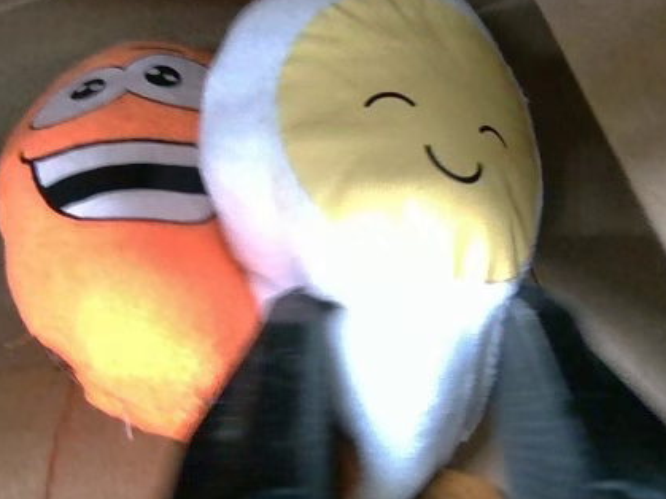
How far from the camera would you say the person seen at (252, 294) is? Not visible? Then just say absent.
absent
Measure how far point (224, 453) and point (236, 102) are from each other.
about 5.3 centimetres
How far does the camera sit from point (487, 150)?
about 9.2 centimetres
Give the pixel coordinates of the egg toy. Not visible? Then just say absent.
(385, 199)
